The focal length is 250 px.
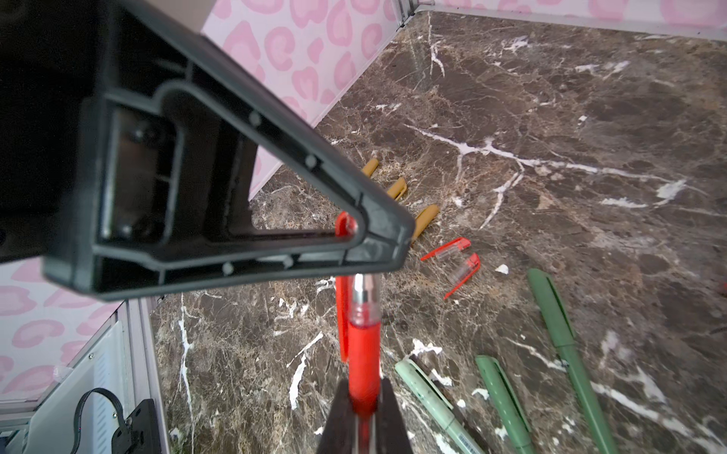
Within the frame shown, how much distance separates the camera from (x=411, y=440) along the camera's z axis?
0.719 ft

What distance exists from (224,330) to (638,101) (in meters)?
0.539

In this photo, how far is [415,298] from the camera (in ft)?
0.869

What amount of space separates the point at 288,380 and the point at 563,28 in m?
0.521

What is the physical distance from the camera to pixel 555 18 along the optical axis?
33.1 centimetres

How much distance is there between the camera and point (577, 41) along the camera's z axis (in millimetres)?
304

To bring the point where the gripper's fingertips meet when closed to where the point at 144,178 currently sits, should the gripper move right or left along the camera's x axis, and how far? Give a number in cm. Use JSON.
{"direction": "left", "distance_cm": 5.2}

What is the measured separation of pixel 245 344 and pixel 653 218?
0.438 m

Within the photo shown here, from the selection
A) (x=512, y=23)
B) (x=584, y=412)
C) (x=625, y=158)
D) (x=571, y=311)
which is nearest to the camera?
(x=584, y=412)

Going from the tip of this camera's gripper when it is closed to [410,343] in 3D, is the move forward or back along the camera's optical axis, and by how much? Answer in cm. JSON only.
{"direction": "forward", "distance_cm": 15.5}

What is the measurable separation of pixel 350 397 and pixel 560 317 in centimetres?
20.3

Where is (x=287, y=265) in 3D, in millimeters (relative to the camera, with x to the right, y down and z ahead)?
(-20, 10, 71)

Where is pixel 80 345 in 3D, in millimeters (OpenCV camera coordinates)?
(-537, 211, 485)

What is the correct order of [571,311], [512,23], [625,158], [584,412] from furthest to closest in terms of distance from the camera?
[512,23], [625,158], [571,311], [584,412]

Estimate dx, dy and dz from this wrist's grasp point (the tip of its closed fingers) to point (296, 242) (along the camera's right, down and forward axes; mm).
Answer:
(-17, -46, -22)

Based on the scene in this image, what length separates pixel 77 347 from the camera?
48.3cm

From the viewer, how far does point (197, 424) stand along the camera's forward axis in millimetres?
317

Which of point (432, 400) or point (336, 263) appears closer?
point (336, 263)

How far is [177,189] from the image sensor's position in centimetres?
6.6

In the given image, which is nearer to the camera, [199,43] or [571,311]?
[199,43]

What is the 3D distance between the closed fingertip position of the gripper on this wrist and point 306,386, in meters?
0.222

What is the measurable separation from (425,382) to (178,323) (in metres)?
0.392

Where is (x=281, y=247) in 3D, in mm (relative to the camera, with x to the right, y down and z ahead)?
(-22, 5, 70)

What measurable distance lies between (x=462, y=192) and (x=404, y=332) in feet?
0.517

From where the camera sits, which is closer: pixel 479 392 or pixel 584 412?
pixel 584 412

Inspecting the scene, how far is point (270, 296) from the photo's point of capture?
1.141 feet

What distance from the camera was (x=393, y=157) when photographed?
0.352 meters
